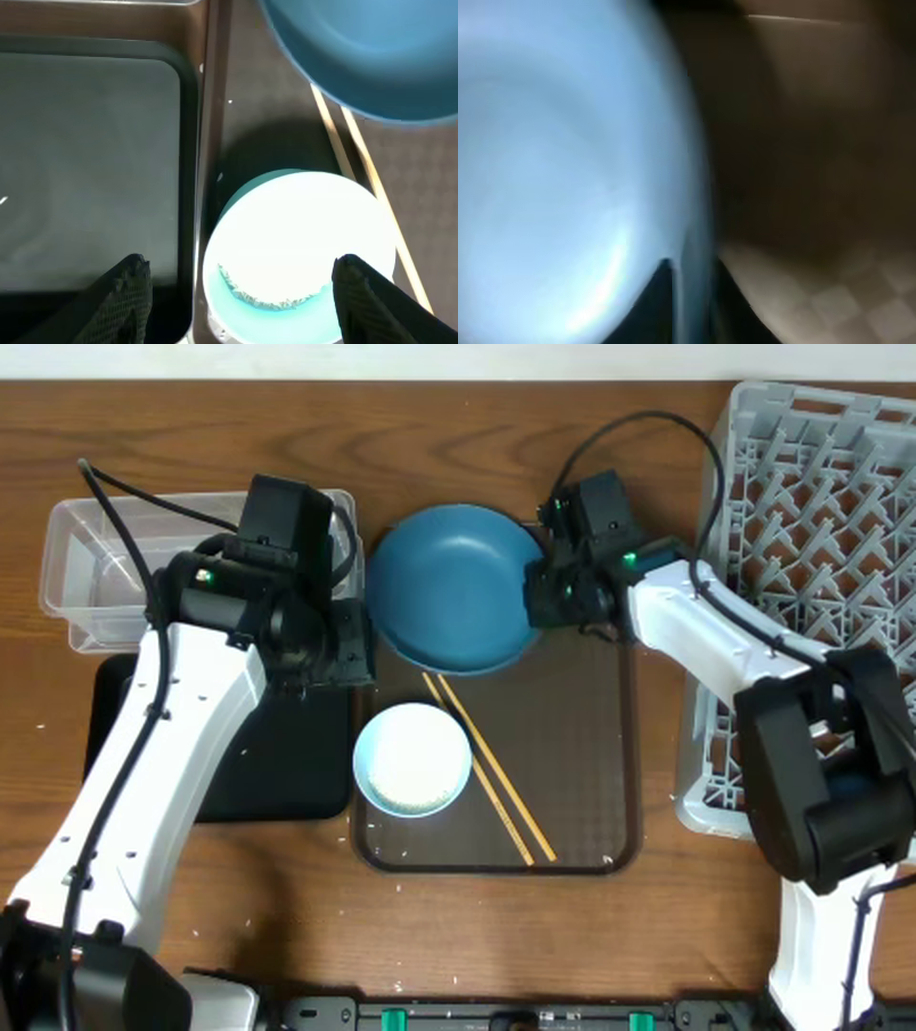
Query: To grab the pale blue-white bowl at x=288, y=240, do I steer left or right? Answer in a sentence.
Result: With the gripper as reference, the pale blue-white bowl at x=288, y=240 sits to the right.
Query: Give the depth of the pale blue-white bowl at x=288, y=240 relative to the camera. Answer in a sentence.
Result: From where the picture was taken, the pale blue-white bowl at x=288, y=240 is about 26.5 cm away.
